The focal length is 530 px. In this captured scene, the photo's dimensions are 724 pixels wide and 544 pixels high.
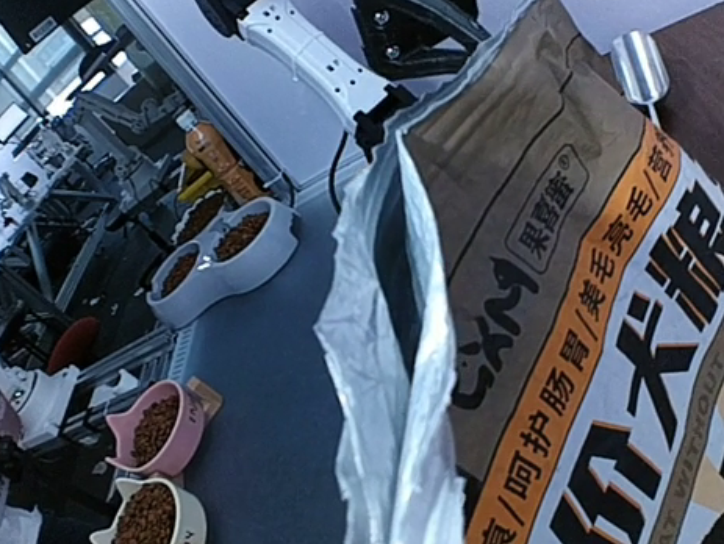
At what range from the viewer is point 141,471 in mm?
547

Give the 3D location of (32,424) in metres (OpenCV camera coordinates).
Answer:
(-0.595, 0.273, 0.803)

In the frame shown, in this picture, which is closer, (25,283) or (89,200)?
(25,283)

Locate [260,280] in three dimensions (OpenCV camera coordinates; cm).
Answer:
(-14.5, 1.2, 74.9)

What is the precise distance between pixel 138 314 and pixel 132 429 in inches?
100.64

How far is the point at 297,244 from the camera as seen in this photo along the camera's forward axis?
768mm

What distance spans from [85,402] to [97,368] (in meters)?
0.072

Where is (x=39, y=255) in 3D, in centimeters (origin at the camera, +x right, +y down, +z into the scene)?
(-221.9, -10.6, 319.9)

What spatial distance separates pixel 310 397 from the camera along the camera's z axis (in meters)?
0.549

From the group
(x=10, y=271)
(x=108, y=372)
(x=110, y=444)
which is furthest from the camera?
(x=10, y=271)

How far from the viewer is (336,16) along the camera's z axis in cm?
66.6

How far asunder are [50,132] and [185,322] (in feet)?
11.431

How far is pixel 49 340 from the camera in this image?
116.96 inches

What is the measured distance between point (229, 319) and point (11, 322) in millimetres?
2847

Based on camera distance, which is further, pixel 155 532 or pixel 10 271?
pixel 10 271

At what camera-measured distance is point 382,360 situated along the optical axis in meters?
0.078

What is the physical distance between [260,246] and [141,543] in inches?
16.63

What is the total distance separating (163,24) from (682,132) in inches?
27.55

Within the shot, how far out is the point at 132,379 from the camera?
800 mm

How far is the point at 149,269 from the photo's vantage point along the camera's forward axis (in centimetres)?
326.5

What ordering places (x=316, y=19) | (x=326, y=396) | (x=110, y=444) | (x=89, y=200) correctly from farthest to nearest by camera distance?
(x=89, y=200) > (x=110, y=444) > (x=316, y=19) > (x=326, y=396)

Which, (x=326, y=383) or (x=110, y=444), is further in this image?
(x=110, y=444)

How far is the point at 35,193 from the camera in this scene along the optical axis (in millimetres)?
3279
